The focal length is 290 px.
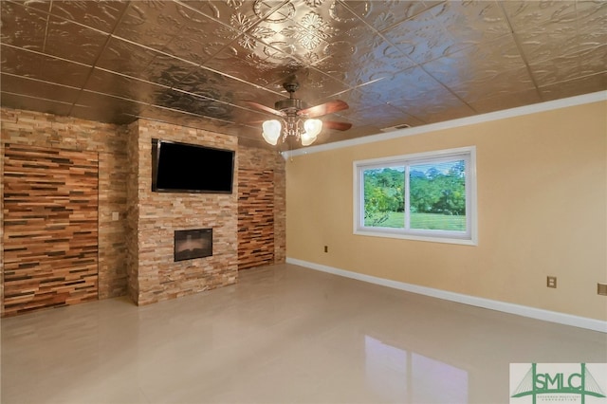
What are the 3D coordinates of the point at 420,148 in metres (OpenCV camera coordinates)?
(1.78, -0.81, 4.37)

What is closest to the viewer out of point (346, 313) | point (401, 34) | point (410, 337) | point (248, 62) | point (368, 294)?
point (401, 34)

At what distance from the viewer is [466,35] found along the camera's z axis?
198cm

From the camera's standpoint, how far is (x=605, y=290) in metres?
3.03

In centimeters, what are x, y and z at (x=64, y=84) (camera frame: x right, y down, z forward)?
(-230, -113, 277)

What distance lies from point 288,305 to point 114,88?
318 centimetres

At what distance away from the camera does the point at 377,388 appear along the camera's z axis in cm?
217

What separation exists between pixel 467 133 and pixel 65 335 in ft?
17.5

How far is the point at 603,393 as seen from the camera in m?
2.12

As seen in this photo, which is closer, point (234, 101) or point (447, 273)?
point (234, 101)

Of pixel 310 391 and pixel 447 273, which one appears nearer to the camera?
pixel 310 391

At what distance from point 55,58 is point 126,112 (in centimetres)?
140

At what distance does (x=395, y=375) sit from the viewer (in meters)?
2.33

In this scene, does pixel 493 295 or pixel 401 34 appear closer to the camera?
pixel 401 34

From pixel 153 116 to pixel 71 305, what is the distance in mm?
2757

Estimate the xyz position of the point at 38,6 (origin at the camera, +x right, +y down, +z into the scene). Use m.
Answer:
(-1.53, -1.13, 1.66)

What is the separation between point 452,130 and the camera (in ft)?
13.3

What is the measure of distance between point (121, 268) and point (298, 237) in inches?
127

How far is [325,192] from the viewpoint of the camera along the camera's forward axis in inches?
225

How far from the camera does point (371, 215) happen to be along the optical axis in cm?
518

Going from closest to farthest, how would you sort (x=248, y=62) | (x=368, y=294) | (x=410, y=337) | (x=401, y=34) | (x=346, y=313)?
1. (x=401, y=34)
2. (x=248, y=62)
3. (x=410, y=337)
4. (x=346, y=313)
5. (x=368, y=294)

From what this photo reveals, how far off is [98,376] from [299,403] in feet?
5.37

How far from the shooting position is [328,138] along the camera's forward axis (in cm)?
515
